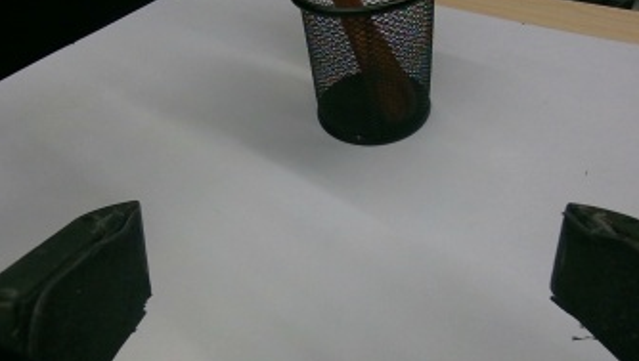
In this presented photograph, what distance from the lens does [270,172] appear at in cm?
28.1

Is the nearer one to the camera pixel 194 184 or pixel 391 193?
pixel 391 193

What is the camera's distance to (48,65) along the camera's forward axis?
43.8 centimetres

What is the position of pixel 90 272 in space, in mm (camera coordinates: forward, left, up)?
(64, 36, -14)

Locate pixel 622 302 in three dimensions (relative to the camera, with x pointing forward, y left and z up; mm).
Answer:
(72, -53, -21)

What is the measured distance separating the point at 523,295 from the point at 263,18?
1.208ft

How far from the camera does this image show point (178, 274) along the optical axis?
23.6cm

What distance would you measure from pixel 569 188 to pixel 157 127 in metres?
0.294

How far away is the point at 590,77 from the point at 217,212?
0.914 feet

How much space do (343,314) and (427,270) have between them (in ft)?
0.162

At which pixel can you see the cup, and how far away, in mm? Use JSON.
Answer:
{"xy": [372, 54], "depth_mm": 236}

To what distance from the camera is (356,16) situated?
0.716 ft

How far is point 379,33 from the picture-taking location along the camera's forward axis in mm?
227

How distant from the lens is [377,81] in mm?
251

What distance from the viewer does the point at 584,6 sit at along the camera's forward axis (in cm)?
40.5

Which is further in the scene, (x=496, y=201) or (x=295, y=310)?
(x=496, y=201)

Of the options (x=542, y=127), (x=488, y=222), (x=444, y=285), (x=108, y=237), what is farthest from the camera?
(x=542, y=127)

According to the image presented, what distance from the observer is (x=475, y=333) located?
0.190 metres
